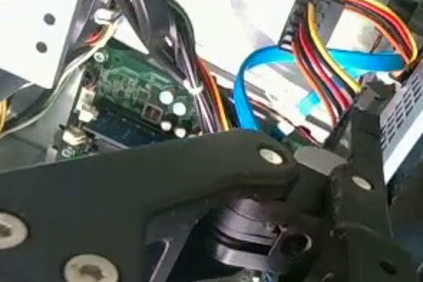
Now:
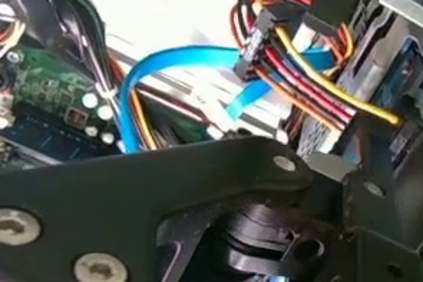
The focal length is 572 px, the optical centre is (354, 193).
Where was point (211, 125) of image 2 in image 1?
[283, 120]
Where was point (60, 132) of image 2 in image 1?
[137, 126]
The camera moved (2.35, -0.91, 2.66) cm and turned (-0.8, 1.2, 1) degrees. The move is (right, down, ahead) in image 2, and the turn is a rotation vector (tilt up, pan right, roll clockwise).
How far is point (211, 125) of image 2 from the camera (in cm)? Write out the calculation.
Same point in image 1: (283, 120)
Lens distortion: small
Corrected for the turn = (283, 120) rotated by (0.8, -1.2, -1) degrees = (269, 113)
Disparity in x = 269 − 211 = 58 px
Pixels from centre = 269 − 354 = -85 px
Depth = (focal length × move right − pixels from centre × move ahead) ÷ disparity = (572 × 2.35 − (-85) × 2.66) ÷ 58 = (1344.2 − (-226.1)) ÷ 58 = 1570.3 ÷ 58 = 27.1 cm
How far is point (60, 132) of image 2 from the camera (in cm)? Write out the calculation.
Same point in image 1: (137, 126)
Lens distortion: small
Corrected for the turn = (137, 126) rotated by (0.8, -1.2, -1) degrees = (122, 121)
Disparity in x = 122 − 60 = 62 px
Pixels from centre = 122 − 354 = -232 px
Depth = (focal length × move right − pixels from centre × move ahead) ÷ disparity = (572 × 2.35 − (-232) × 2.66) ÷ 62 = (1344.2 − (-617.12)) ÷ 62 = 1961.32 ÷ 62 = 31.6 cm
